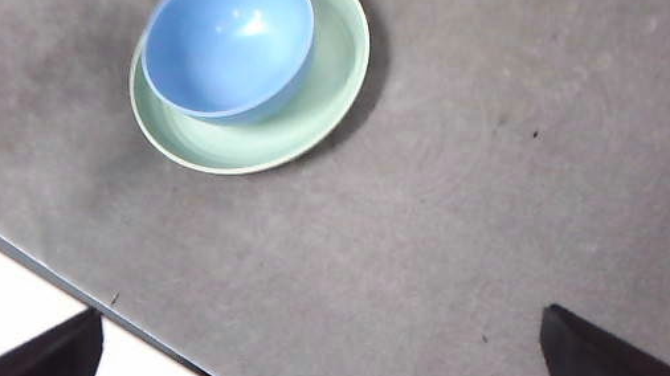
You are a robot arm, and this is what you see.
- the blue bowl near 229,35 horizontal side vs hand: Left.
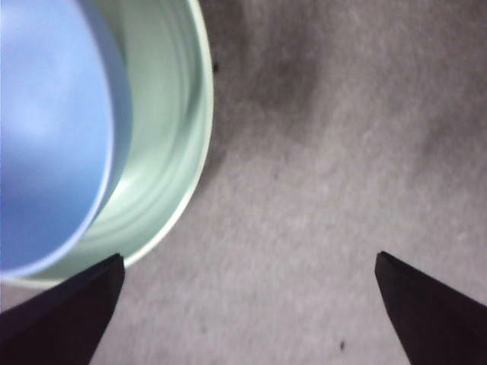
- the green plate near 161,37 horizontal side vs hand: Left.
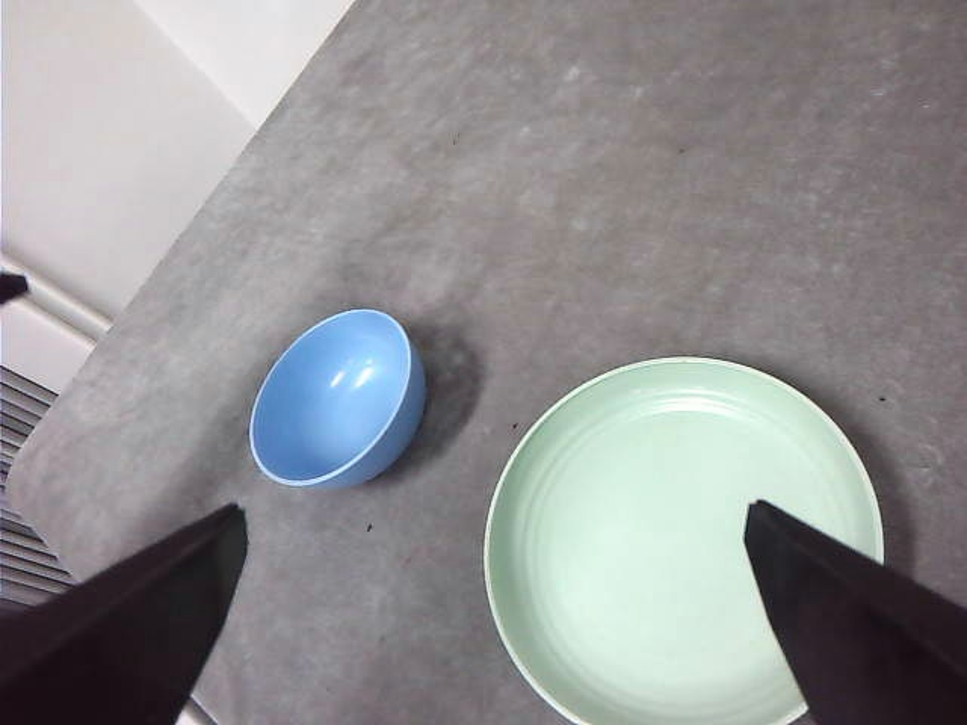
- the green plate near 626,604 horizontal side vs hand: Right.
